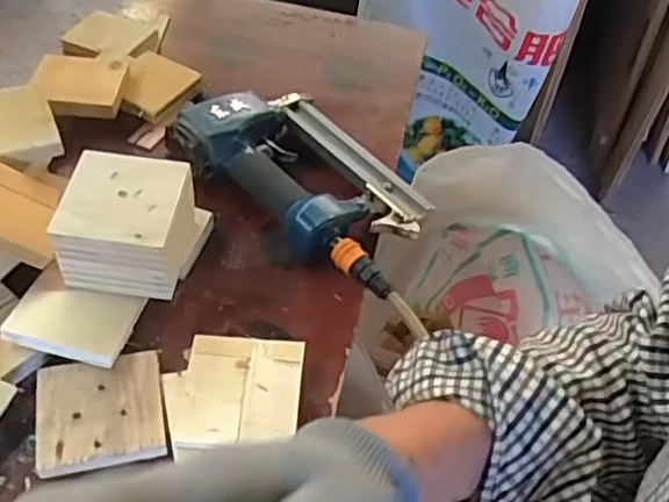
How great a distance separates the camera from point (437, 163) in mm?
764

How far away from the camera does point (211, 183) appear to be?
658 millimetres

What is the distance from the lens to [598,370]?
36.2 cm

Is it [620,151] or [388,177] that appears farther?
[620,151]

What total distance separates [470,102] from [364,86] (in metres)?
0.487

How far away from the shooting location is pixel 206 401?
1.716 ft

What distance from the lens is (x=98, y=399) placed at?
52.3cm

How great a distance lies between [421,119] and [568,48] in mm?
440

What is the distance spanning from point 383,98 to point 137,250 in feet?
1.220

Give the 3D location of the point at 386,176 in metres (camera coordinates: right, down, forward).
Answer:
(0.051, -0.074, 0.685)

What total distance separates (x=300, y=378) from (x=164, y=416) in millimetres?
106

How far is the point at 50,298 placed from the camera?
56.4 centimetres

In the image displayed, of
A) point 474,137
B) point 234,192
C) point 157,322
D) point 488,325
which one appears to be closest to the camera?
point 157,322

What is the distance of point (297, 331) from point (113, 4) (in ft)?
1.670

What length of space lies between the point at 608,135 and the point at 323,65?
1.023m

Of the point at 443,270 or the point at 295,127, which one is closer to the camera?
the point at 295,127

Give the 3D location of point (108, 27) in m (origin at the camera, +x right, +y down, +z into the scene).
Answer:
(-0.262, -0.259, 0.801)

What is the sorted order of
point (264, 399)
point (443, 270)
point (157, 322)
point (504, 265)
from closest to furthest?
1. point (264, 399)
2. point (157, 322)
3. point (504, 265)
4. point (443, 270)

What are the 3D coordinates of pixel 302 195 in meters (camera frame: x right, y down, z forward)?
(-0.030, -0.052, 0.648)

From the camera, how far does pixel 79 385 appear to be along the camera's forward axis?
20.78 inches

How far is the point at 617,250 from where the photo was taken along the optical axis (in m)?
0.739

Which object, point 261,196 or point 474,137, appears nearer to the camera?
point 261,196

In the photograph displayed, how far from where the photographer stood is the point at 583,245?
76.0 cm
